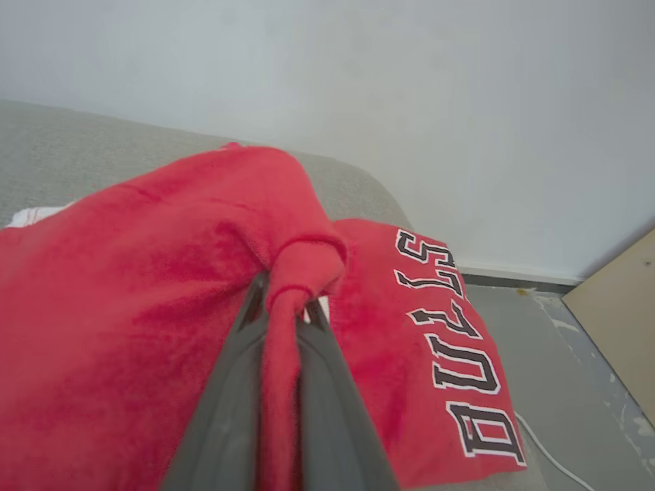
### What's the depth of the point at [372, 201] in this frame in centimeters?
around 38.4 centimeters

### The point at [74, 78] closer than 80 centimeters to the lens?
yep

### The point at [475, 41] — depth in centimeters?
around 49.4 centimeters

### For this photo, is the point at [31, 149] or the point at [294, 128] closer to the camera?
the point at [31, 149]

